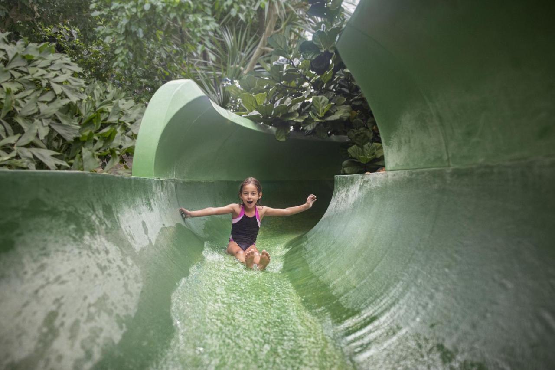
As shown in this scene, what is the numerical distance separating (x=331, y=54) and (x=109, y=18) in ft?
12.3

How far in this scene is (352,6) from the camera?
8914 millimetres

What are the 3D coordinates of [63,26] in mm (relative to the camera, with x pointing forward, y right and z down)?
(6016, -3895, -2887)

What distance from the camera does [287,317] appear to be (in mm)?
1599

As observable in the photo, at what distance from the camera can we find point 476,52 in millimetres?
1331

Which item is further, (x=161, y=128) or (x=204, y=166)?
(x=204, y=166)

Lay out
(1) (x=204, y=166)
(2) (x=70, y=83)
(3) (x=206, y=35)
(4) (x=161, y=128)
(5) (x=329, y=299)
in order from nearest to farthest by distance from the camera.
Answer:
1. (5) (x=329, y=299)
2. (4) (x=161, y=128)
3. (2) (x=70, y=83)
4. (1) (x=204, y=166)
5. (3) (x=206, y=35)

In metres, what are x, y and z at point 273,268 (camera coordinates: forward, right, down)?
(2.58, -0.03, 0.65)

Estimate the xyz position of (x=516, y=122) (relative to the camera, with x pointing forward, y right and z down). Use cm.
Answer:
(125, 91, -23)

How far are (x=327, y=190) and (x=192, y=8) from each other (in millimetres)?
3919

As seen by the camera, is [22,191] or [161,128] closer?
[22,191]

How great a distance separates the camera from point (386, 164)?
91.0 inches

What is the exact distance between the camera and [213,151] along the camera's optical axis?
14.1ft

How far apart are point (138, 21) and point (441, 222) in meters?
5.55

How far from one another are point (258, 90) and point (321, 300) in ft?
13.3

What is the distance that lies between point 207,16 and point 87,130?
11.2 feet

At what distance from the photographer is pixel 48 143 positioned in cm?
304

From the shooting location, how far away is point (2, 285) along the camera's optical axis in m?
0.90

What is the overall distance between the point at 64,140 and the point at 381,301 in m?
3.25

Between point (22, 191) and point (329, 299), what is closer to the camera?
point (22, 191)

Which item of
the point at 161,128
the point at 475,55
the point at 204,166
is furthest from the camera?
the point at 204,166

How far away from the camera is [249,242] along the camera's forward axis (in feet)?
9.88

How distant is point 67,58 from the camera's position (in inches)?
142
